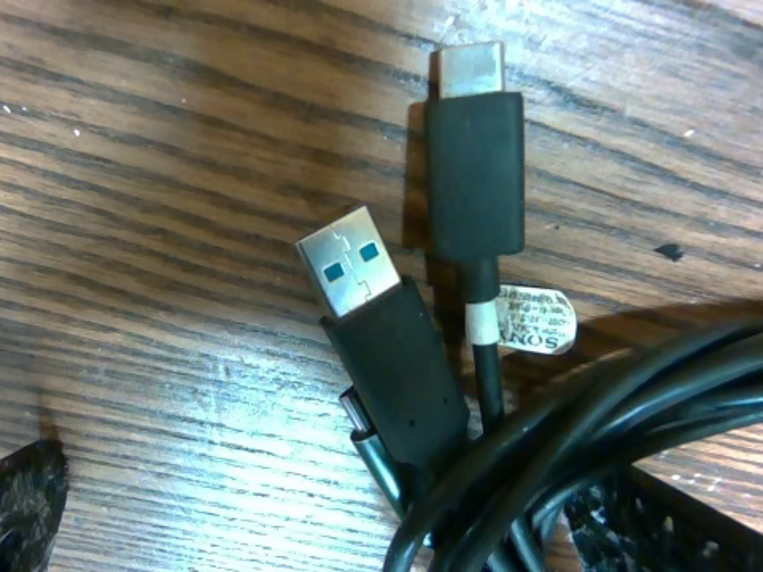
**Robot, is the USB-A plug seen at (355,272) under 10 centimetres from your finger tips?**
yes

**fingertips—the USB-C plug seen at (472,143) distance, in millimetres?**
63

